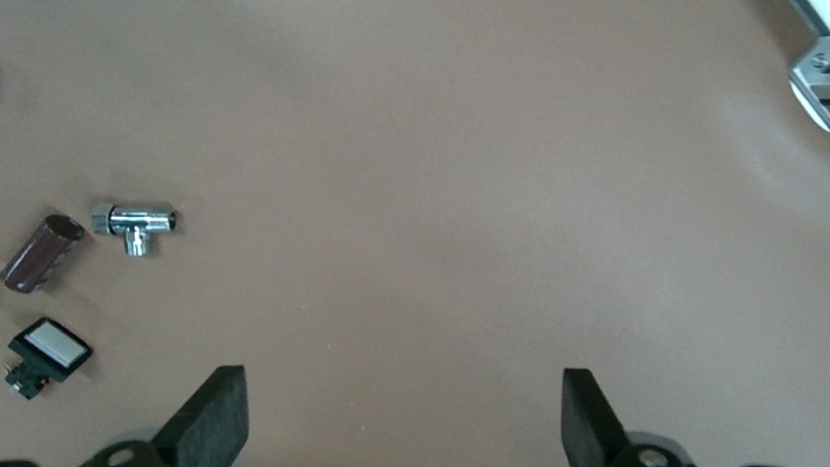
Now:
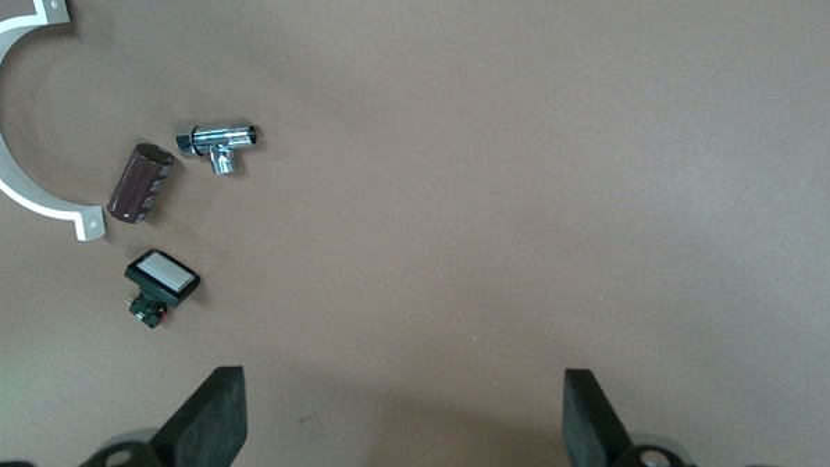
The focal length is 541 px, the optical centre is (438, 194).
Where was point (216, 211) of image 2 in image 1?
[121, 287]
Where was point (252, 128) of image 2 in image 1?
[172, 214]
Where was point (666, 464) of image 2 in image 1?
on the gripper
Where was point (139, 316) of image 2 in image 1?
[16, 386]
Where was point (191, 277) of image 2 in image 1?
[83, 350]
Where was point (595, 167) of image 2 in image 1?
[490, 286]
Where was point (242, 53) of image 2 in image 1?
[173, 142]
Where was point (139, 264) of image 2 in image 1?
[27, 336]
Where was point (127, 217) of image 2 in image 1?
[22, 287]
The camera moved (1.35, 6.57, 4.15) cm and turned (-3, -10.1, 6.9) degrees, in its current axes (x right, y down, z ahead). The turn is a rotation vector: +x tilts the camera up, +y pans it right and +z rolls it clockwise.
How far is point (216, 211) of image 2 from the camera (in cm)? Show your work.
Match in image 1: (121, 287)
Lens distortion: small
With the camera's turn undone = (121, 287) rotated by (3, 10.1, -6.9) degrees = (250, 281)
Parallax in y = 281 − 211 = 70 px
Pixels from centre = 281 − 194 = 87 px
Depth = (focal length × move down − pixels from centre × move ahead) / parallax = (541 × 6.57 − 87 × 4.15) / 70 = (3554.37 − 361.05) / 70 = 3193.32 / 70 = 45.6 cm
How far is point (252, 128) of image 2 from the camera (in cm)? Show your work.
Match in image 1: (172, 214)
Lens distortion: small
With the camera's turn undone = (172, 214) rotated by (3, 10.1, -6.9) degrees = (285, 209)
Parallax in y = 209 − 128 = 81 px
Pixels from centre = 209 − 194 = 15 px
Depth = (focal length × move down − pixels from centre × move ahead) / parallax = (541 × 6.57 − 15 × 4.15) / 81 = (3554.37 − 62.25) / 81 = 3492.12 / 81 = 43.1 cm
